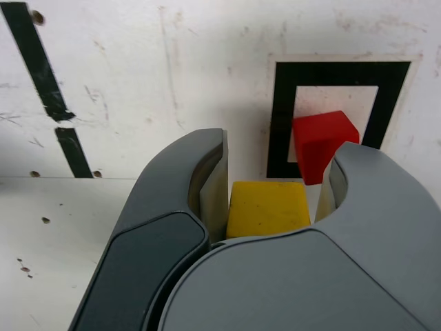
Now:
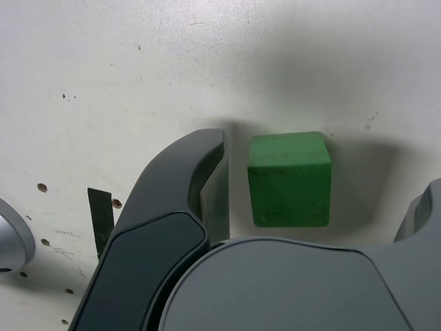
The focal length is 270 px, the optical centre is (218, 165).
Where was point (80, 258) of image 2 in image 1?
[29, 120]
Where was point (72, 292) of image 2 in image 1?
[38, 174]
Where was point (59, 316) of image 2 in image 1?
[36, 213]
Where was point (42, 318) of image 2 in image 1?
[21, 221]
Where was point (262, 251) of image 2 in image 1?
on the gripper
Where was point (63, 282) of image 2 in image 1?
[23, 163]
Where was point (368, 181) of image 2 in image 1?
out of view
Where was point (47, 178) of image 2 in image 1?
out of view
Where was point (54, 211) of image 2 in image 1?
out of view
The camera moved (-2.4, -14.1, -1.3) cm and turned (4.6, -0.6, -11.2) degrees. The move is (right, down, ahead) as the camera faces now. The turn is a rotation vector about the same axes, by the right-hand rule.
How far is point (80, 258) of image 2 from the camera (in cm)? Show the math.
In image 1: (29, 120)
Lens distortion: small
Without the rotation = (29, 120) rotated by (-4.6, 0.6, 11.2) degrees = (46, 108)
Shift in y = 108 - 258 = -150 px
Pixels from centre = 108 - 165 = -57 px
Depth = (focal length * move down - pixels from centre * move ahead) / shift = (270 * (-14.1) - (-57) * (-1.3)) / (-150) = (-3807 - 74.1) / (-150) = -3881.1 / (-150) = 25.9 cm
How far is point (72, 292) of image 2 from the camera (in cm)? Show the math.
In image 1: (38, 174)
Lens distortion: small
Without the rotation = (38, 174) rotated by (-4.6, 0.6, 11.2) degrees = (41, 161)
Shift in y = 161 - 292 = -131 px
Pixels from centre = 161 - 165 = -4 px
Depth = (focal length * move down - pixels from centre * move ahead) / shift = (270 * (-14.1) - (-4) * (-1.3)) / (-131) = (-3807 - 5.2) / (-131) = -3812.2 / (-131) = 29.1 cm
